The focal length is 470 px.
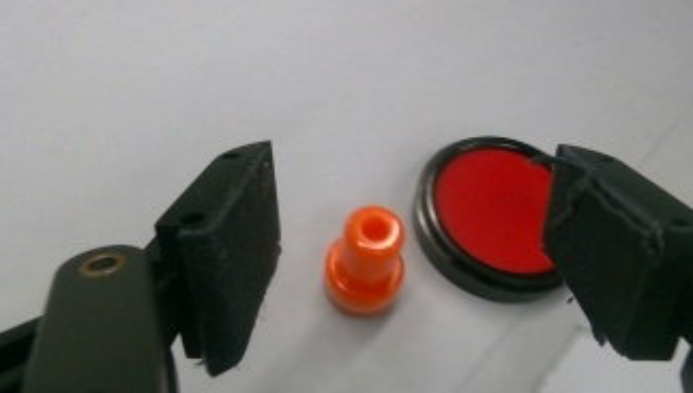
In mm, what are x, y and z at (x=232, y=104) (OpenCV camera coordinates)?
(-48, -39, 205)

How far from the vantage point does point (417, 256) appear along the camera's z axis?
6.68 inches

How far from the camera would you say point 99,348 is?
0.060 meters

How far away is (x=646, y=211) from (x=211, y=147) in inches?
6.16

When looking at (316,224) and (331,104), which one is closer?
(316,224)

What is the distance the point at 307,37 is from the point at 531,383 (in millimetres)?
182

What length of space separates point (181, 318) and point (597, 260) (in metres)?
0.080

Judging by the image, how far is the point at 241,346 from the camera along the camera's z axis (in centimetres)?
8.8

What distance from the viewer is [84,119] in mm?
193

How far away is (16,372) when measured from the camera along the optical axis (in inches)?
2.73

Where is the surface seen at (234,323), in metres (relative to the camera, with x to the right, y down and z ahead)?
(-0.020, 0.023, 0.085)

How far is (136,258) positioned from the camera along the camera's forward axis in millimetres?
78

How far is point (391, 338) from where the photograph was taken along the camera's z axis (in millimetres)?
152

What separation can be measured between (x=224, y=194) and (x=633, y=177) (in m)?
0.082

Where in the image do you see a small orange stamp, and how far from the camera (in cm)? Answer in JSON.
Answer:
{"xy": [363, 260], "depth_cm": 13.5}

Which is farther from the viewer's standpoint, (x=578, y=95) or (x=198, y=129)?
(x=578, y=95)

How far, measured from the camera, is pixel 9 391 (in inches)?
2.63

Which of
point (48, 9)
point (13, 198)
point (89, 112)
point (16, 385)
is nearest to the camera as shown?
point (16, 385)
